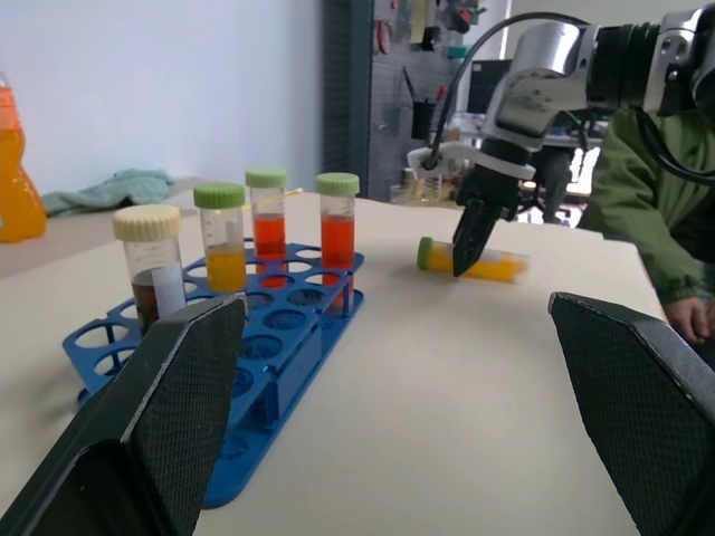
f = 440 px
1. Which is further into the scene, the surface at (665, 412) or the green jacket at (637, 190)?
the green jacket at (637, 190)
2. How far away from the viewer does the surface at (657, 356) sit? I need it in metres.
roughly 0.067 m
3. The surface at (687, 402) is how far from the camera? I need it in metres.
roughly 0.060 m
